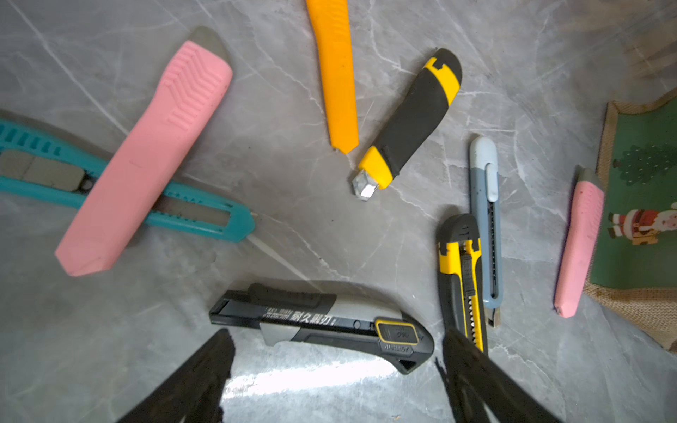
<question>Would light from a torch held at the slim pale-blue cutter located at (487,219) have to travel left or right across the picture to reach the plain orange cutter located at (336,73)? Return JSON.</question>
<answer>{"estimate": "left"}</answer>
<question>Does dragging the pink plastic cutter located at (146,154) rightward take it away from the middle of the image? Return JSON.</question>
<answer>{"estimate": "no"}</answer>
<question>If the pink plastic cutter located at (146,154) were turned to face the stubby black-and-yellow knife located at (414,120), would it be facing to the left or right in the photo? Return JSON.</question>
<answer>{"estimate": "right"}</answer>
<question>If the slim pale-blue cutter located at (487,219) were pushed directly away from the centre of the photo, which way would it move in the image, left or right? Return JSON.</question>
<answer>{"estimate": "right"}</answer>
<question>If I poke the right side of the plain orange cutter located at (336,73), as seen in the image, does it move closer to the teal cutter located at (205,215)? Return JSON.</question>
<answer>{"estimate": "yes"}</answer>
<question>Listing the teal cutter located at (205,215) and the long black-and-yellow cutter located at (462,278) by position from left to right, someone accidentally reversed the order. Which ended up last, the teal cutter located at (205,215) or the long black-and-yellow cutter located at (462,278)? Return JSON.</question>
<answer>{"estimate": "the teal cutter"}</answer>
